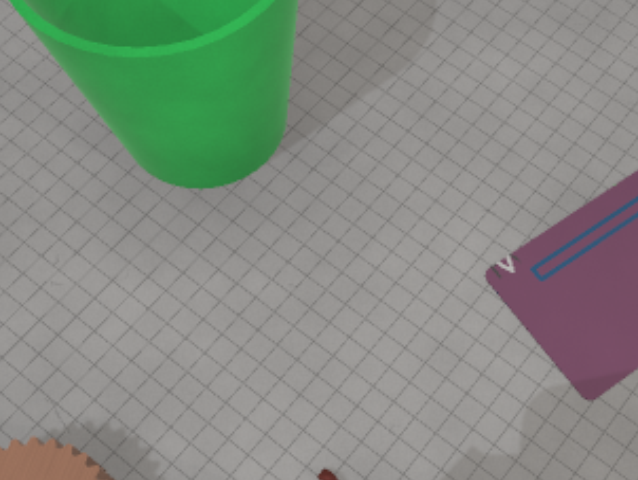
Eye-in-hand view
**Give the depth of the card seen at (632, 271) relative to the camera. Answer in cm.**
29.1 centimetres

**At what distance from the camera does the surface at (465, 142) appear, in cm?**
31.7 centimetres

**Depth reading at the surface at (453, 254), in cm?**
29.8 centimetres

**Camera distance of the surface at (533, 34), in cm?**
33.7 centimetres

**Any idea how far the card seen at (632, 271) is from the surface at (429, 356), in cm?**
7.3 centimetres

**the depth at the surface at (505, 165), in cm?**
31.2 centimetres

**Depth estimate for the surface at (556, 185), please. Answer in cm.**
30.8 centimetres

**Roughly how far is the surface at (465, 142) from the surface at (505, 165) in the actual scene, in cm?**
1.6 centimetres

